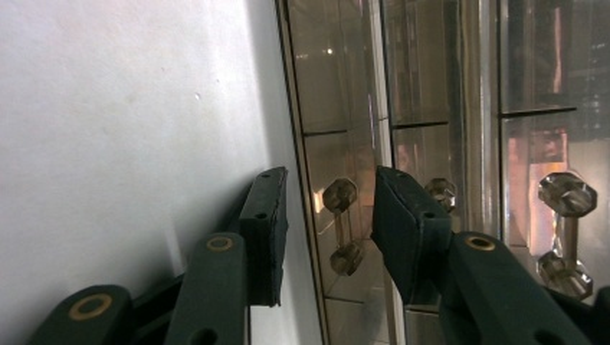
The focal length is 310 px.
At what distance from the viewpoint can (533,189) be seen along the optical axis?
0.094 m

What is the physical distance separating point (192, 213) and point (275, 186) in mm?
22

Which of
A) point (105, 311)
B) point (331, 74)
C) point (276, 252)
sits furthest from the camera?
point (331, 74)

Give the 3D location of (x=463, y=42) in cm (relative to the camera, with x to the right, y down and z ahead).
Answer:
(4.8, -3.9, 9.4)

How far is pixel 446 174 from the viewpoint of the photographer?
0.104m

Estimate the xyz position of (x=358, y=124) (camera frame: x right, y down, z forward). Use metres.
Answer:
(0.020, -0.017, 0.112)

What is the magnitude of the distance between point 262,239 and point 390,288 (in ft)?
0.215

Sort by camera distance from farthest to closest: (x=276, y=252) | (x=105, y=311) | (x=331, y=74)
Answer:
(x=331, y=74) → (x=276, y=252) → (x=105, y=311)

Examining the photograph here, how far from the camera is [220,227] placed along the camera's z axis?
8.1 cm

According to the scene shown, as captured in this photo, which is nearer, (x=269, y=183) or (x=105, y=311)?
(x=105, y=311)

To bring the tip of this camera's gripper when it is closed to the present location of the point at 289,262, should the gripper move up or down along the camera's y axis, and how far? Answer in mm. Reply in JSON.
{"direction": "down", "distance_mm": 26}

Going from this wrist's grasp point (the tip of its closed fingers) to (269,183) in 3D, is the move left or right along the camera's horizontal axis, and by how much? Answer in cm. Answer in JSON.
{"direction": "left", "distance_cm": 1.8}

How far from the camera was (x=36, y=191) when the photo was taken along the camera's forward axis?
0.160ft

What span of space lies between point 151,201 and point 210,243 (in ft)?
0.057

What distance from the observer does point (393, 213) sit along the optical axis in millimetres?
80

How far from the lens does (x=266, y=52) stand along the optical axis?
110 mm

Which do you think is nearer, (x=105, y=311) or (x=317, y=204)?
(x=105, y=311)

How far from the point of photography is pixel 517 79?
0.091 meters

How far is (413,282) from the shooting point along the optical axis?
7.1 centimetres

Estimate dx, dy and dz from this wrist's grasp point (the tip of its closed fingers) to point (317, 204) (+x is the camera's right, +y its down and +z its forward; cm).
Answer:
(-0.4, 0.7, 1.4)

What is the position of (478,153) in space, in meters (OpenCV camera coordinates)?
(0.055, -0.006, 0.099)

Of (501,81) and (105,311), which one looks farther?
(501,81)

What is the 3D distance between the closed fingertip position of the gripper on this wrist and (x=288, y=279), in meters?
0.037

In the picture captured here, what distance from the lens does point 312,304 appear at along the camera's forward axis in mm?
135

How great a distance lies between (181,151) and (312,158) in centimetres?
5.8

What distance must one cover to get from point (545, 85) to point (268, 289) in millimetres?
94

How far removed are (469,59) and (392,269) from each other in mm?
67
